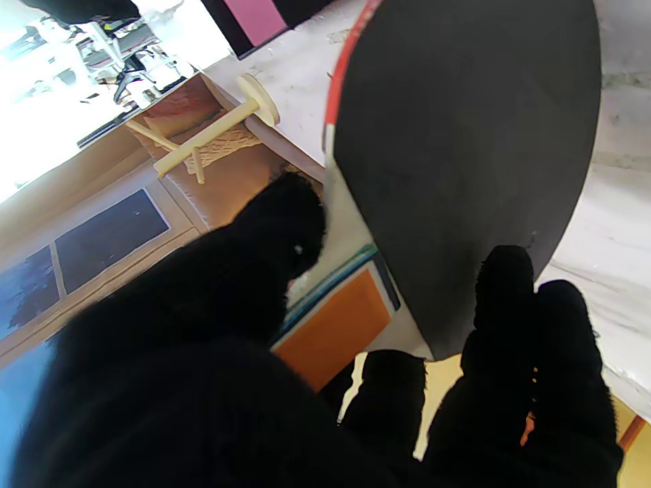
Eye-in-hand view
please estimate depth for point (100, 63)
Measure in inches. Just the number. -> 122.9
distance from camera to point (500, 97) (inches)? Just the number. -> 4.2
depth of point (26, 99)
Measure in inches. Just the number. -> 150.6
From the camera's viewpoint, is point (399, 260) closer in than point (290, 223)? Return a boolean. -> False
